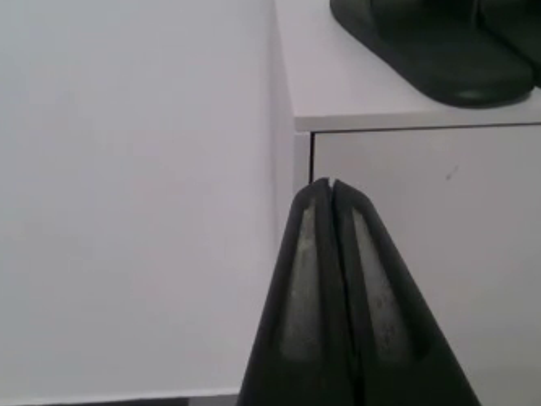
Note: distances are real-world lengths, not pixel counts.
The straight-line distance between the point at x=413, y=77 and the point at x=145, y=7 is 0.305 meters.
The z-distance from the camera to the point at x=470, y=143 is 0.281 meters.
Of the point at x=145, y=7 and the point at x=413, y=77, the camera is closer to the point at x=413, y=77.
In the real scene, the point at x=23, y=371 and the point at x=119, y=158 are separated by 0.398 meters, point to point.
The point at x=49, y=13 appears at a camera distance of 0.492 meters.
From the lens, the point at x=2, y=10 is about 0.489 meters away.
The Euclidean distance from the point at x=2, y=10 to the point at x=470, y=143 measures 0.432 meters.
